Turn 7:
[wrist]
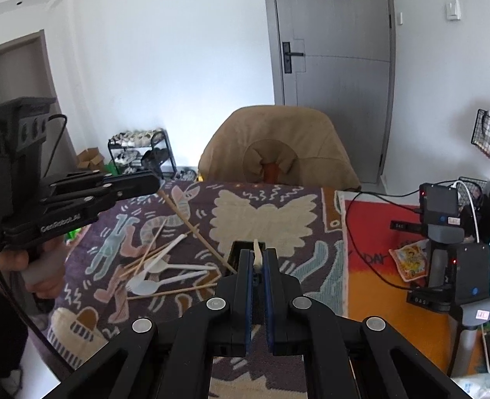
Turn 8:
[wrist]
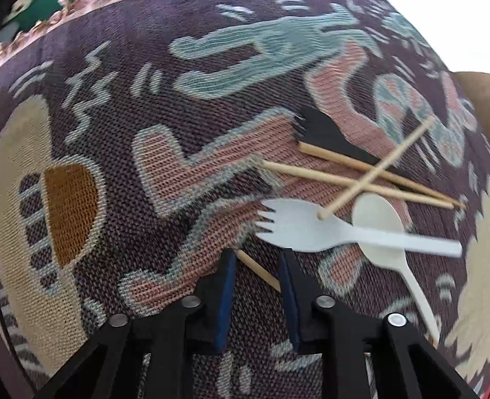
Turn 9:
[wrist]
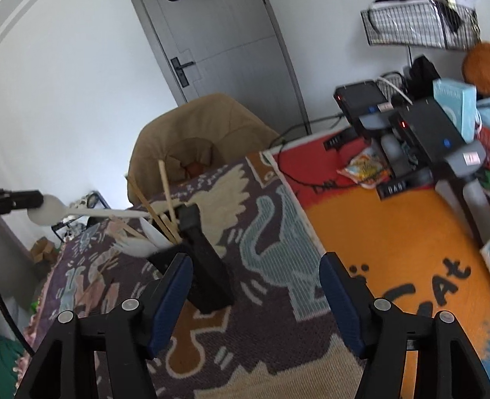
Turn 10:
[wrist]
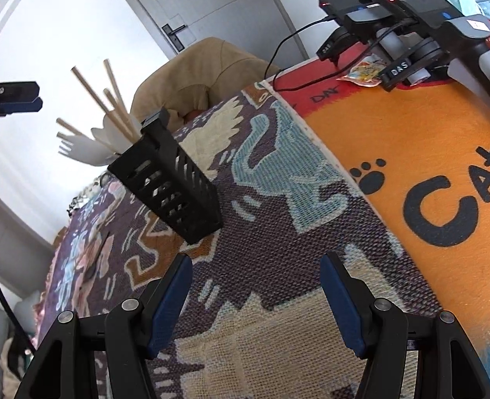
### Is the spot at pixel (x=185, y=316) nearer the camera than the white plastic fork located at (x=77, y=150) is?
No

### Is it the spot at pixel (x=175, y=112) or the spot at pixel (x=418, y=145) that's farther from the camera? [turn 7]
spot at pixel (x=175, y=112)

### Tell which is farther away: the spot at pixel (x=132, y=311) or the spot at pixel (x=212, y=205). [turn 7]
spot at pixel (x=212, y=205)

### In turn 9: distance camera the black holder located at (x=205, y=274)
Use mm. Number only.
245

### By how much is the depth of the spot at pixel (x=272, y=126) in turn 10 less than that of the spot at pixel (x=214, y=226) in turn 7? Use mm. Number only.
228

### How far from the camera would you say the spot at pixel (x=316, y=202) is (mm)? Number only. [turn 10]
197

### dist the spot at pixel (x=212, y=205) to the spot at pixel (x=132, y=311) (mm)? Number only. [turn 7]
330

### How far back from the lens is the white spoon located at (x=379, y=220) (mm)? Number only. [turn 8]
133

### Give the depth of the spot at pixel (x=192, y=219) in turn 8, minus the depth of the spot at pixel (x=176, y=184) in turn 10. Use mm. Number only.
-80

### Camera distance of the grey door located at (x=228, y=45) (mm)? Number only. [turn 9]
1400

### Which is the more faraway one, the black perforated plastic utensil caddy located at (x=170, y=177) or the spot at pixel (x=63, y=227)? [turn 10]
spot at pixel (x=63, y=227)

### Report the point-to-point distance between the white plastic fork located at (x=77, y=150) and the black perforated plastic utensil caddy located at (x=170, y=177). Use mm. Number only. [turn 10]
85

